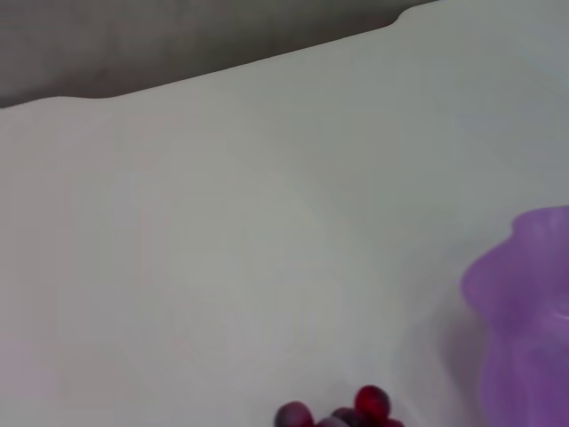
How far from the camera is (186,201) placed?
0.41 m

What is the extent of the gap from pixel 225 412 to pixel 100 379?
75mm

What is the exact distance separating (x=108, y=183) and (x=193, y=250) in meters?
0.10

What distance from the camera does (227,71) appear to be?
54.5cm

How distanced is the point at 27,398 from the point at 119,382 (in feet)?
0.17

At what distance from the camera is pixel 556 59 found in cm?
55.7

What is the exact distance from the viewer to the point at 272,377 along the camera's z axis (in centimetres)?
31.2

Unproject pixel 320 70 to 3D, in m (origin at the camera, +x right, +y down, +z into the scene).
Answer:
(0.042, -0.146, 0.544)

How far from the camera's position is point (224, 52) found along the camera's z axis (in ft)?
1.84

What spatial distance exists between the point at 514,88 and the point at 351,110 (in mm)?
161

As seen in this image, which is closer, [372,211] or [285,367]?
[285,367]

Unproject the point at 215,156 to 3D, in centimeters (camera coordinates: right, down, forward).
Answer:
(-5.3, -5.0, 45.2)

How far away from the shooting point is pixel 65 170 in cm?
44.0

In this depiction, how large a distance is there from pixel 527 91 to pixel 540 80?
0.03 metres

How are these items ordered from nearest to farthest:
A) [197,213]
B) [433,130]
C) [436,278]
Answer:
[436,278], [197,213], [433,130]

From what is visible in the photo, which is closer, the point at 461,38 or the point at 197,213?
the point at 197,213

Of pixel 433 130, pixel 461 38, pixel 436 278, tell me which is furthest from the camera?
pixel 461 38

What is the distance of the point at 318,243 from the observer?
384 mm

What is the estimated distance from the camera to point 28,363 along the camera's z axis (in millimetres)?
320

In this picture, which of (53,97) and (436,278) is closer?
(436,278)

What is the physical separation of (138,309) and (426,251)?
0.20m

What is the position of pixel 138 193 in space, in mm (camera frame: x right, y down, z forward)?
(-109, -17, 420)

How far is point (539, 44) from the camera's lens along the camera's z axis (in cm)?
57.9
